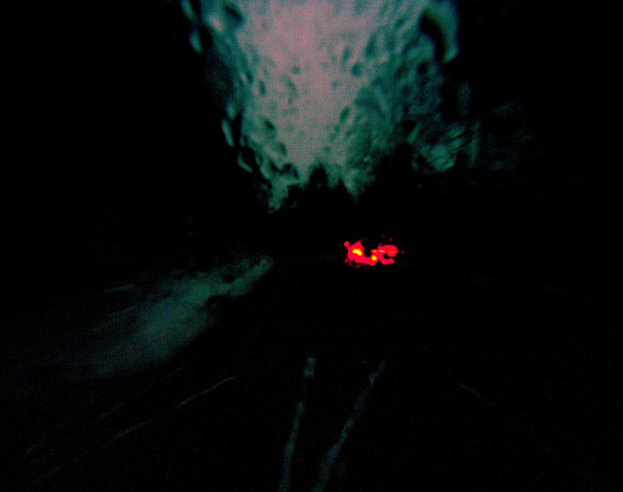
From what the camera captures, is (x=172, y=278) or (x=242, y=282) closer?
(x=172, y=278)

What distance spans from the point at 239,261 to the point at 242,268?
1.41m

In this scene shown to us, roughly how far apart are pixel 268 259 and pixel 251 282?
18.4 m

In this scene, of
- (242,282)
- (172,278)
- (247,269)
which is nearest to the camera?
(172,278)

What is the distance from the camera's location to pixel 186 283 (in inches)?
261

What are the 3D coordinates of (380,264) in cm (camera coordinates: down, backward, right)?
(60, -803, 249)

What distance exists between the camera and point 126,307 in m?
4.28

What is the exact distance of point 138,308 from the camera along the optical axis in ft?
14.7

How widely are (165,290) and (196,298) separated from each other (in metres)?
0.80

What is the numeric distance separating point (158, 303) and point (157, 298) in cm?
18

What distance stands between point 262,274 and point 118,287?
8282 mm

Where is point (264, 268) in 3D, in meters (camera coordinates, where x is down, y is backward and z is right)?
(1.50, -16.05, -3.57)

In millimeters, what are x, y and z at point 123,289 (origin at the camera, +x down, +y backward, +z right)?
(878, -4692, -4050)

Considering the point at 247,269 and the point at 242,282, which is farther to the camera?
the point at 247,269

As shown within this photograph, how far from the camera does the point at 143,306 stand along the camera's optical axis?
4648mm

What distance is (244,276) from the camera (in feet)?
37.3

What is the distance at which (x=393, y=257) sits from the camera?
8.03 metres

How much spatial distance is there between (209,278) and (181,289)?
1.85m

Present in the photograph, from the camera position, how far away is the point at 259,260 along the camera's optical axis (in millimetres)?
21387

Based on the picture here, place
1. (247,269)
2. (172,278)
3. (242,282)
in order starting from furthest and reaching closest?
(247,269) > (242,282) > (172,278)

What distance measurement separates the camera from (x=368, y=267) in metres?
8.05

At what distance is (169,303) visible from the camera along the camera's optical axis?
5.34 meters
